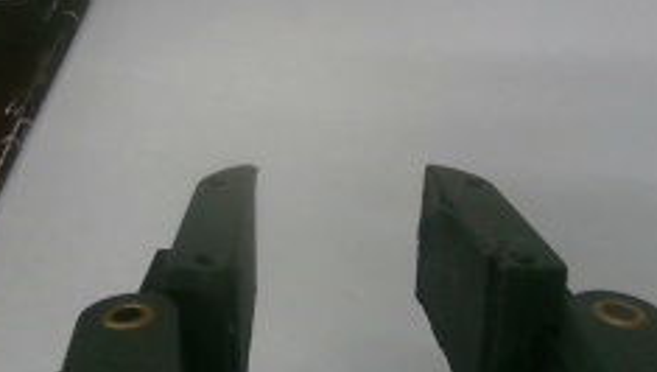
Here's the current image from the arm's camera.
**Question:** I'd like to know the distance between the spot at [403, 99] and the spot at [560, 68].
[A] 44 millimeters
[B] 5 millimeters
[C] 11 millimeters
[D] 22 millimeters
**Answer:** [A] 44 millimeters

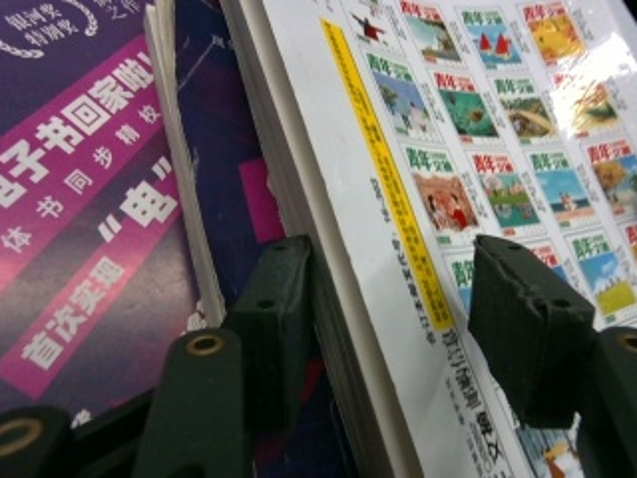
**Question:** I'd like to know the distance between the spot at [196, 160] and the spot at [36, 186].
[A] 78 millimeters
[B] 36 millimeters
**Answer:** [B] 36 millimeters

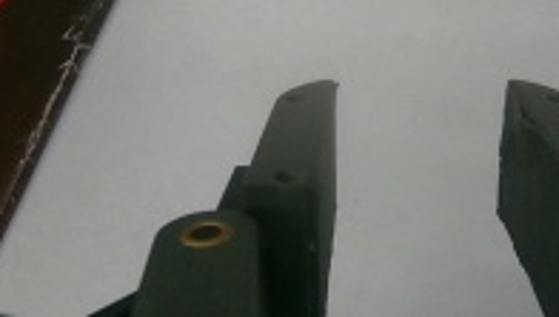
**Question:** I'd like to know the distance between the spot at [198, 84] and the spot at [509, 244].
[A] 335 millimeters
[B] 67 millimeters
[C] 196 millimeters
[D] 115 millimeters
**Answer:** [D] 115 millimeters

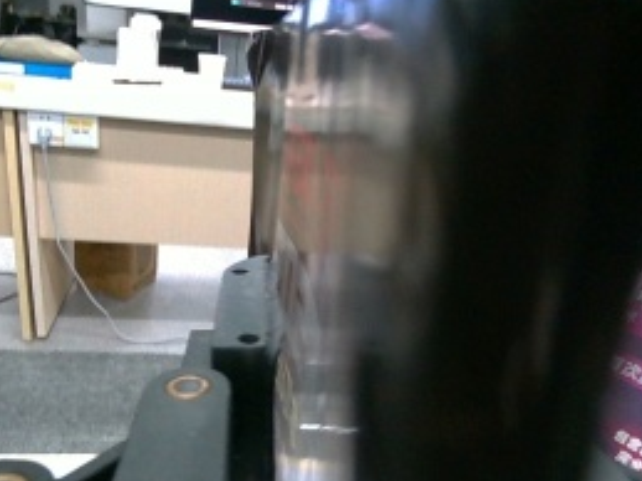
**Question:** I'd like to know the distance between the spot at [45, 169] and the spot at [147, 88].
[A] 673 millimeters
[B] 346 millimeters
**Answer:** [B] 346 millimeters

